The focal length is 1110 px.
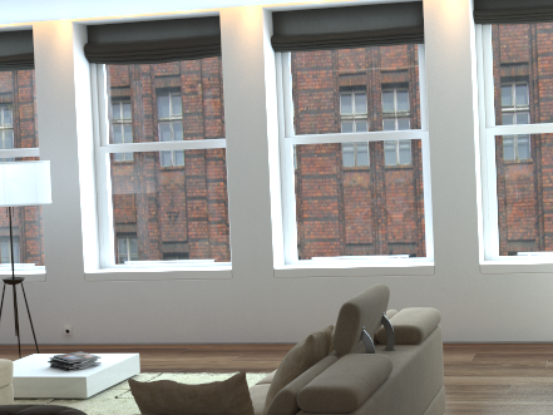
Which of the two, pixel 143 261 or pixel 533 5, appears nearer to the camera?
pixel 533 5

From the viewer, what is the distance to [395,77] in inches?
391

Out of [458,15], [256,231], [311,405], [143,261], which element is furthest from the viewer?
[143,261]

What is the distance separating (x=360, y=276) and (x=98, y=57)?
326cm

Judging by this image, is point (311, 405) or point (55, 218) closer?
point (311, 405)

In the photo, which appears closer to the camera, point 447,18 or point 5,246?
point 447,18

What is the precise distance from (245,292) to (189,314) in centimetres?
57

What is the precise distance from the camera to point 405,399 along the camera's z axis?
18.4ft

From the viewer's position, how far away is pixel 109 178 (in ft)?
35.3

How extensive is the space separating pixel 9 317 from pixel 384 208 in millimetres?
3721

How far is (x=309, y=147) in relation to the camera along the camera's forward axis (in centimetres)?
1016

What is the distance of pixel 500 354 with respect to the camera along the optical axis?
29.2 feet

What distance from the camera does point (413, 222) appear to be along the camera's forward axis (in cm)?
992

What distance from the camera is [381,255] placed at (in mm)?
10016

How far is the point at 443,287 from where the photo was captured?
953cm

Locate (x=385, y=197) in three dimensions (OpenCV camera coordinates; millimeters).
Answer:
(984, -90, 9974)

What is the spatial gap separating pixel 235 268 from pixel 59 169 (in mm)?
1928

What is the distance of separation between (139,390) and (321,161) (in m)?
5.57

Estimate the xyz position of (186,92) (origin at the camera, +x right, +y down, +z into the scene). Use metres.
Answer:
(-0.84, -1.08, 10.52)

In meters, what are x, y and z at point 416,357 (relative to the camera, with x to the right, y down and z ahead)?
(0.76, 0.81, 5.96)

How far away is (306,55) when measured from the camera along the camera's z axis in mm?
10160

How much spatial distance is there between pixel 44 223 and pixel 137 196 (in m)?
0.89

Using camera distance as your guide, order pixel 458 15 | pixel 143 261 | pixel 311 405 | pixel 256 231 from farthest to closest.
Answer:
pixel 143 261 → pixel 256 231 → pixel 458 15 → pixel 311 405
